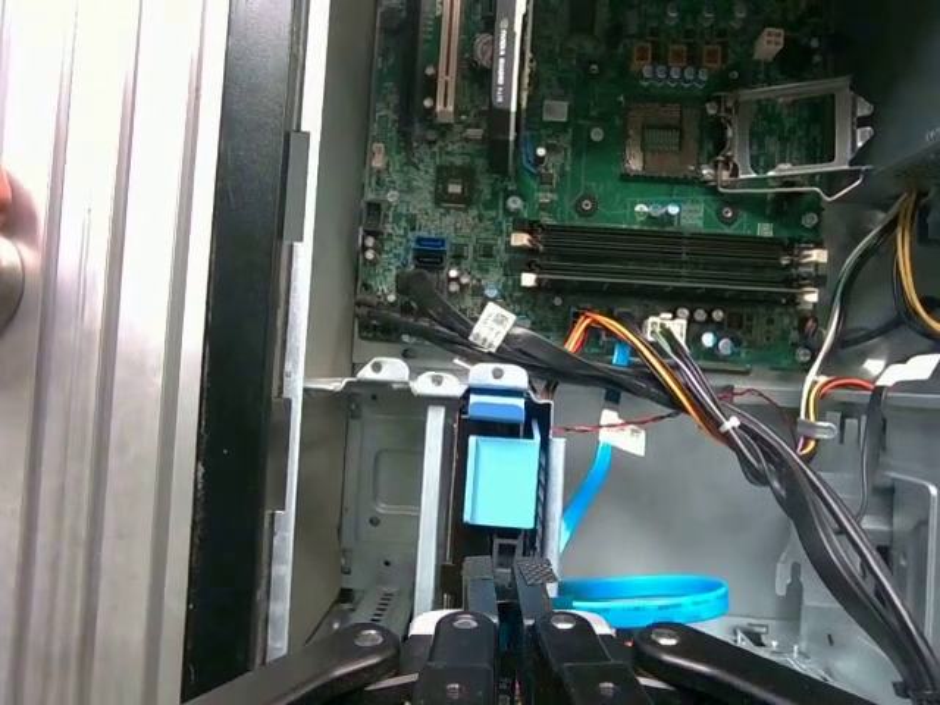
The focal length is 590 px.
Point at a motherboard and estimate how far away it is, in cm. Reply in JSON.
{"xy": [632, 160], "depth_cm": 31.1}
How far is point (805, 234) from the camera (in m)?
0.306
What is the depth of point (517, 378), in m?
0.171
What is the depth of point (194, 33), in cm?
34.6
